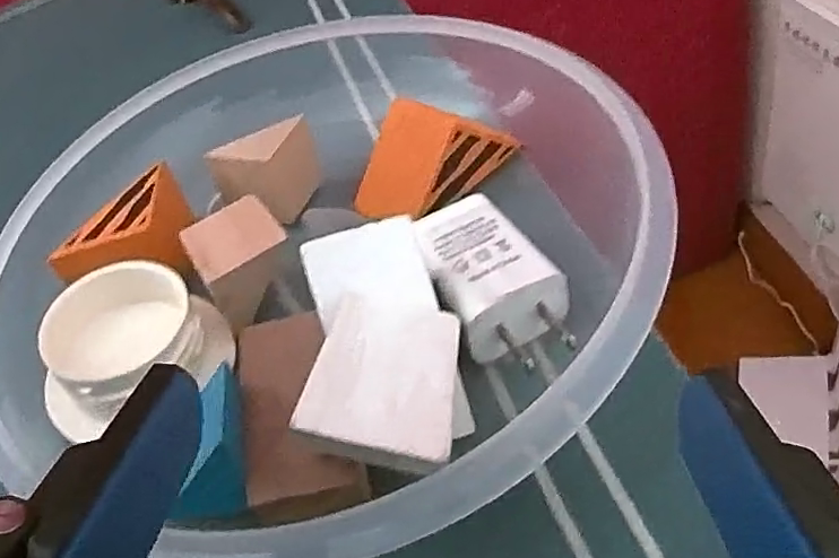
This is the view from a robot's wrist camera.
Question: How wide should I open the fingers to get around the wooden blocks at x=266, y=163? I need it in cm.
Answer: The wooden blocks at x=266, y=163 is roughly 3.9 centimeters across.

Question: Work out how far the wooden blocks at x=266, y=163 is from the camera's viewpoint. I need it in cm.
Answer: Seen from the camera, the wooden blocks at x=266, y=163 lies at a depth of 22.5 centimeters.

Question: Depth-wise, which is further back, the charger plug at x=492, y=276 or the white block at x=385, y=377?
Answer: Between the charger plug at x=492, y=276 and the white block at x=385, y=377, the more distant from the lens is the charger plug.

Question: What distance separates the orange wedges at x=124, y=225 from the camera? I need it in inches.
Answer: The depth of the orange wedges at x=124, y=225 is 8.5 inches.

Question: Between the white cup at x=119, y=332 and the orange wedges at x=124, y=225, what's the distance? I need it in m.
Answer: The white cup at x=119, y=332 and the orange wedges at x=124, y=225 sit about 0.042 meters from each other.

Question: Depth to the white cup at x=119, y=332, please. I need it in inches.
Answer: Relative to the camera, the white cup at x=119, y=332 sits at a depth of 7.5 inches.

